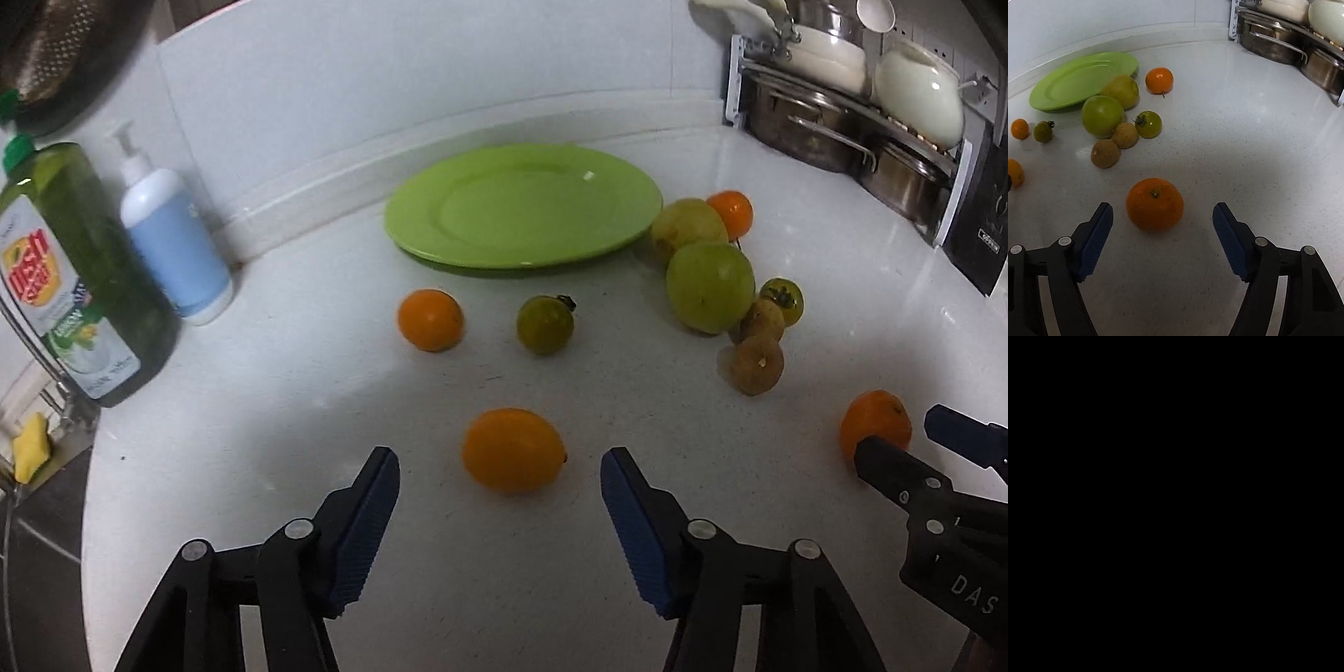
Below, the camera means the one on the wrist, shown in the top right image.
Input: I need the width of the big orange seen at <1154, 204>. Report lengths in cm. Answer in a sentence.
Output: The span of the big orange seen at <1154, 204> from edge to edge is 4.1 cm.
Input: How far is the big orange seen at <1154, 204> from where the picture was taken? Report lengths in cm. Answer in a sentence.
Output: The range from the camera to the big orange seen at <1154, 204> is 11.8 cm.
